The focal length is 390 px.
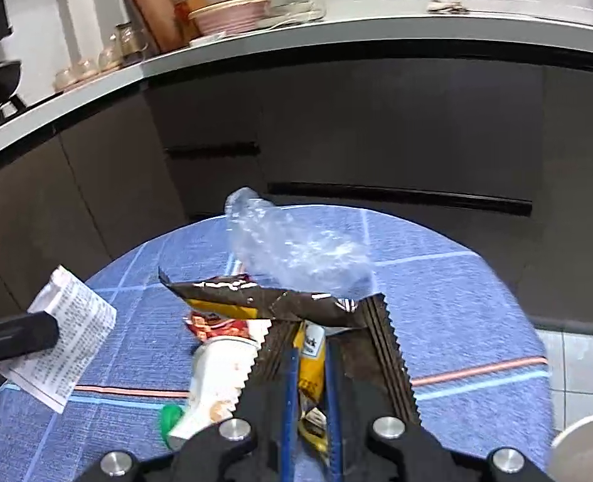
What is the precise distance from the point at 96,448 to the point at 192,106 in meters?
0.919

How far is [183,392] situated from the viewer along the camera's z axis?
31.1 cm

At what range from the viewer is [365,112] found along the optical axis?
805 millimetres

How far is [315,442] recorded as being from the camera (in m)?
0.234

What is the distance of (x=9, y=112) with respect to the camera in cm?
90.4

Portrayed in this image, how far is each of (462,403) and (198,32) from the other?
4.742 ft

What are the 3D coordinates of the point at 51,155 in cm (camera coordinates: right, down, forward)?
(-59.9, -21.2, 79.1)

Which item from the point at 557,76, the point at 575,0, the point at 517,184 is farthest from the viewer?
the point at 575,0

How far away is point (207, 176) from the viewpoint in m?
1.122

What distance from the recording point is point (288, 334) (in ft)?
0.407

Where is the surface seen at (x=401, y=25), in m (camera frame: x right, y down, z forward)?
(0.200, -0.425, 0.655)

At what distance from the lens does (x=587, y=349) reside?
2.676ft

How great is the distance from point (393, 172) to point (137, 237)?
0.742m

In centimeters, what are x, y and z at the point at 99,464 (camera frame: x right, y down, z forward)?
(-4.2, 4.6, 6.3)

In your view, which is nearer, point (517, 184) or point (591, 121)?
point (591, 121)

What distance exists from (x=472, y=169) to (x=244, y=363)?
0.703m

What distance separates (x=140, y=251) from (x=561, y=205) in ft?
2.739

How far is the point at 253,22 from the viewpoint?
3.794 feet

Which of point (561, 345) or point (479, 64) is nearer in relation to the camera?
point (479, 64)

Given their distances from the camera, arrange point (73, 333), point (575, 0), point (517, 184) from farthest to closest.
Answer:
point (575, 0) > point (517, 184) > point (73, 333)

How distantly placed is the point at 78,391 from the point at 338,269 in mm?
288

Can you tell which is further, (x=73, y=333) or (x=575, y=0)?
(x=575, y=0)

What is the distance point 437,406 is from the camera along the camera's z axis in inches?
10.02
